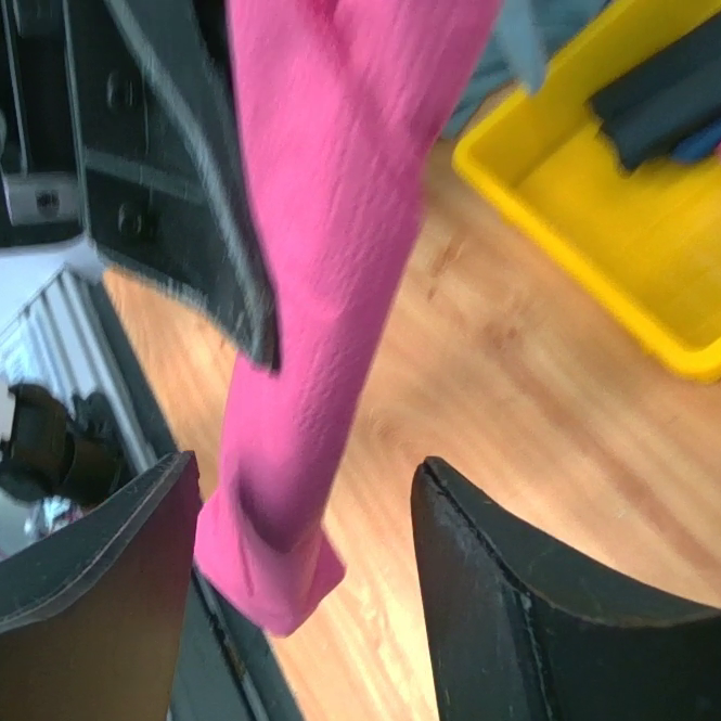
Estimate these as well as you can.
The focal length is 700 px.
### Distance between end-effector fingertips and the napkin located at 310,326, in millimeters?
37 mm.

